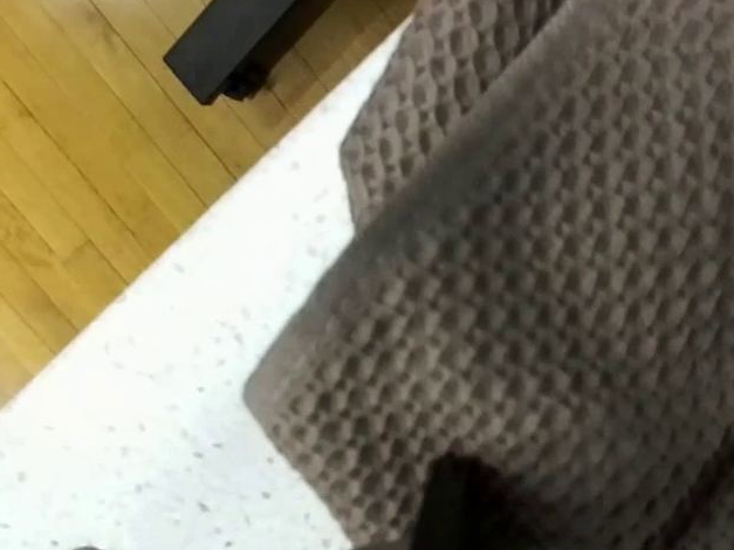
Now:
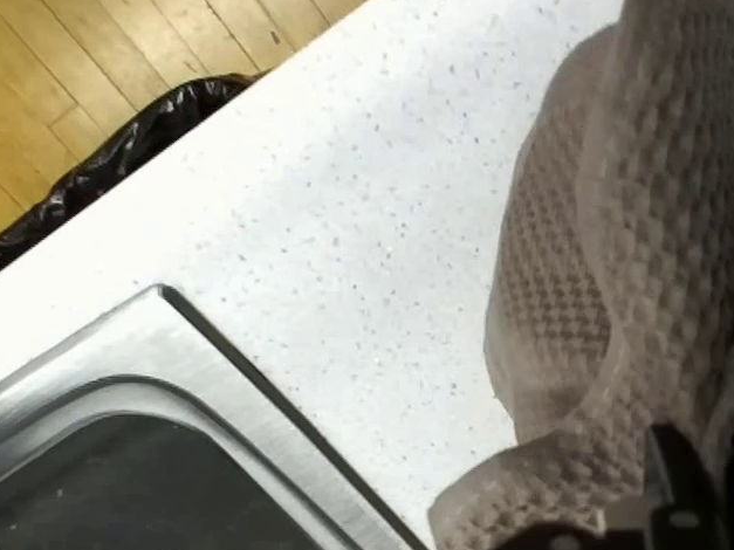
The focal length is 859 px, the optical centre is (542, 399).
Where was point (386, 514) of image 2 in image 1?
out of view
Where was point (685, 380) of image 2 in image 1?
moved
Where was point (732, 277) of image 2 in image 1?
moved
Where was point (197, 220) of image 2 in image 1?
[129, 455]
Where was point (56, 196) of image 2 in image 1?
hidden
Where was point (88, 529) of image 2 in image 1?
out of view
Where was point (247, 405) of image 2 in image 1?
out of view
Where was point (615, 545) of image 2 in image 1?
on the gripper
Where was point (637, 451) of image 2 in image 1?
moved
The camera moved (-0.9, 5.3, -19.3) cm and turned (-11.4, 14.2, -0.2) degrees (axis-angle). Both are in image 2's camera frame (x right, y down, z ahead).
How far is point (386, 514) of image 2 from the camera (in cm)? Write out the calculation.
Match in image 1: out of view, so can't triangulate
Estimated depth ~ 47.4 cm
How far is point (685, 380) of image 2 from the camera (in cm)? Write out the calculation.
Match in image 1: it moved, so can't triangulate
Estimated depth ~ 15.0 cm
